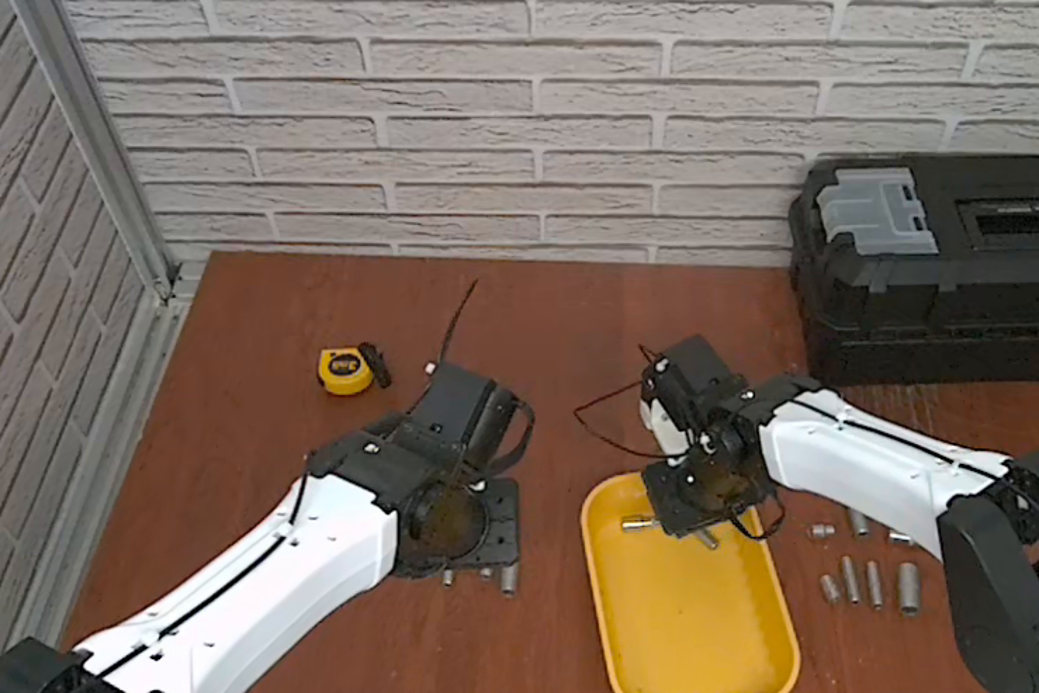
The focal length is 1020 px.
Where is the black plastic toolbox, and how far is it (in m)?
(906, 267), 1.007 m
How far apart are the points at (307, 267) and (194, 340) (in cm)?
15.9
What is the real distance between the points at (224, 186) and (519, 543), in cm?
65.0
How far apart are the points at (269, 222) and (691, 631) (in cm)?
69.6
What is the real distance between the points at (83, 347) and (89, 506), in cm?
17.3
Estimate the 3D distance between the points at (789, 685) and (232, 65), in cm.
81.8
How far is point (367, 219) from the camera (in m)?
1.211
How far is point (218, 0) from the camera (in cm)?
100.0
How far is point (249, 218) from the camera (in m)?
1.212
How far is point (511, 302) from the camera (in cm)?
122.1
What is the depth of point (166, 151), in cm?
114.0
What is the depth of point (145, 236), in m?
1.196
